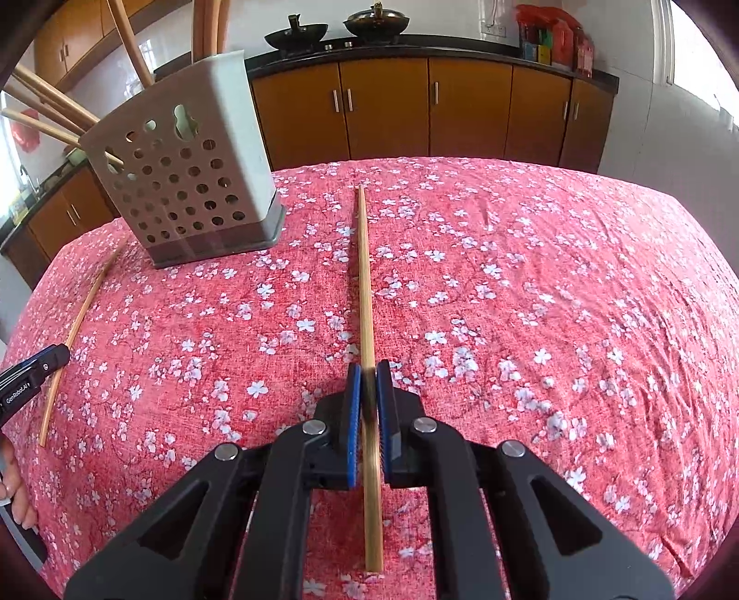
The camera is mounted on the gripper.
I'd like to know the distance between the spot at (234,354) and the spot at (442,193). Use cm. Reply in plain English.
Straight line: 21.0cm.

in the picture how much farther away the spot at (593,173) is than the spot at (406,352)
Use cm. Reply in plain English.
My estimate is 112.9cm.

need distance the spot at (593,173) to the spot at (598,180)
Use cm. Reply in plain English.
Somewhere around 164.1cm.

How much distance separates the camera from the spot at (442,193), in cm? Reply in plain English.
I'd say 23.7cm.

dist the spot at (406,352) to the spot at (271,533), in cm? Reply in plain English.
~10.9cm

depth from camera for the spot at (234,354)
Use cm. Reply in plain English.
I'd say 14.5cm.

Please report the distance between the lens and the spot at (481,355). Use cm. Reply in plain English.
Maybe 13.4cm.

